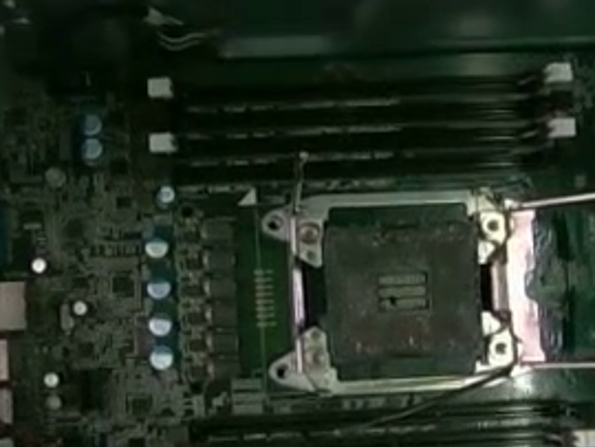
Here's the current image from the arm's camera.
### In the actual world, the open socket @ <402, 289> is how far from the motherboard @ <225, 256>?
About 0.068 meters, straight-line.

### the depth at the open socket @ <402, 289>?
The open socket @ <402, 289> sits about 0.335 meters away.

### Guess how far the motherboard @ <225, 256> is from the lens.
The motherboard @ <225, 256> sits about 0.324 meters away.

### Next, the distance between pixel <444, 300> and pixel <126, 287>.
The distance is about 0.119 meters.

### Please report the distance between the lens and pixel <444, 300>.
Maybe 0.336 meters.

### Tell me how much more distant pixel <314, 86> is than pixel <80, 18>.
0.064 meters farther.

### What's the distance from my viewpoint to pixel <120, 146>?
The camera is 0.329 meters from pixel <120, 146>.

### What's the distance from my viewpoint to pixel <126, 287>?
I'd say 0.322 meters.

